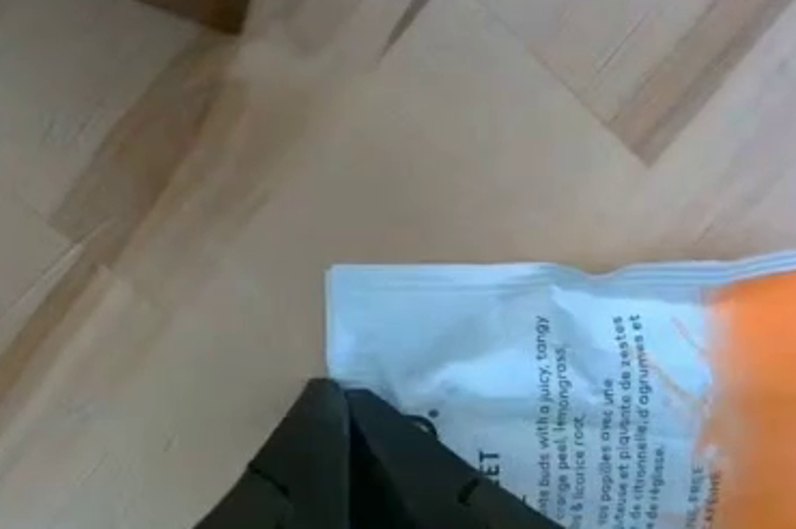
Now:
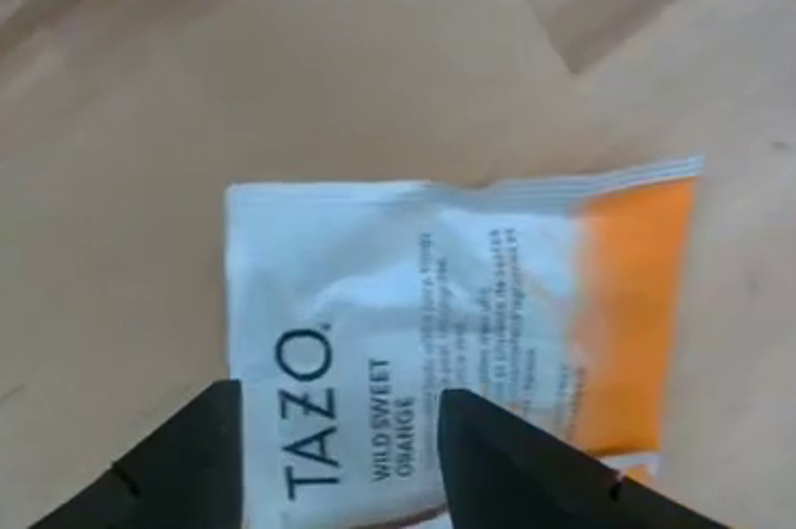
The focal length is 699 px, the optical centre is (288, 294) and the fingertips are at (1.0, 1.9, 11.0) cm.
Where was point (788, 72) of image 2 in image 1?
out of view
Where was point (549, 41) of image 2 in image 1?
[617, 140]
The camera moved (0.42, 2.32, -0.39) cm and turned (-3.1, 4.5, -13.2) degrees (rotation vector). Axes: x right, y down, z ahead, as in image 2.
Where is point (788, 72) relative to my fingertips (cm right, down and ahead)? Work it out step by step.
In image 1: out of view, so can't triangulate
Depth ≈ 12.2 cm
Right of the camera ≈ 8.9 cm
Down from the camera ≈ -3.9 cm
Offset = (right, down, depth) − fingertips = (8.9, -3.9, 12.2) − (1.0, 1.9, 11.0) = (7.9, -5.8, 1.2) cm
Between the fingers? no
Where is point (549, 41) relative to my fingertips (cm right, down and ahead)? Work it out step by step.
In image 1: (617, 140)
Lens distortion: small
Without the rotation = (617, 140) rotated by (3.1, -4.5, 13.2) degrees = (585, 178)
Disparity in y = 178 − 41 = 137 px
Pixels from centre = 178 − 294 = -116 px
Depth = (focal length × move down − pixels from centre × move ahead) / disparity = (699 × 2.32 − (-116) × (-0.39)) / 137 = (1621.68 − 45.24) / 137 = 1576.44 / 137 = 11.5 cm
Right of the camera = (x − centre x) × depth / focal length = (549 − 288) × 11.5 / 699 = 4.3 cm
Down from the camera = (y − centre y) × depth / focal length = (41 − 294) × 11.5 / 699 = -4.2 cm
Offset = (right, down, depth) − fingertips = (4.3, -4.2, 11.5) − (1.0, 1.9, 11.0) = (3.3, -6.1, 0.5) cm
Between the fingers? no
